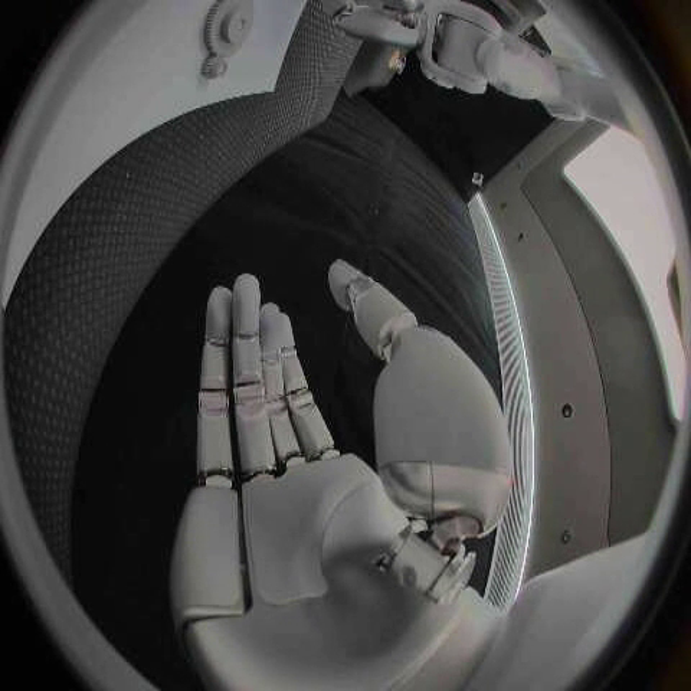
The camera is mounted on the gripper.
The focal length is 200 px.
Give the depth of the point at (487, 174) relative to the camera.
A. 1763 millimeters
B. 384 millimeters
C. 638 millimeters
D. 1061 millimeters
A
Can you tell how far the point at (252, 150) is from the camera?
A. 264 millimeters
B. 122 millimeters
A
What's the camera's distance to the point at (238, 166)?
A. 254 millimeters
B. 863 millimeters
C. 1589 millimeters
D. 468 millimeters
A
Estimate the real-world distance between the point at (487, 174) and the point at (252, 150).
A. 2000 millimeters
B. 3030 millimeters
B
